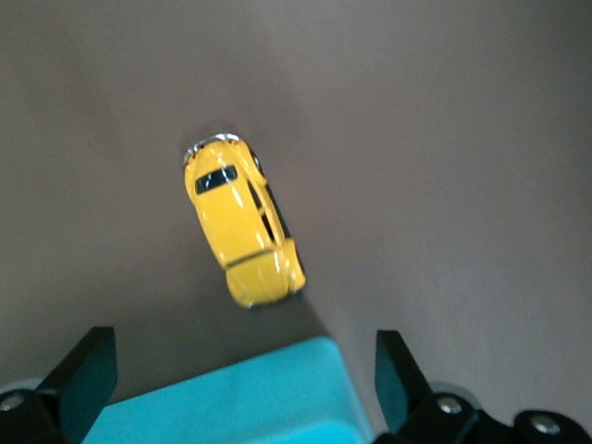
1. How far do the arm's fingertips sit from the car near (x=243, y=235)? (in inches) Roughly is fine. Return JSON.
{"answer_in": 4}
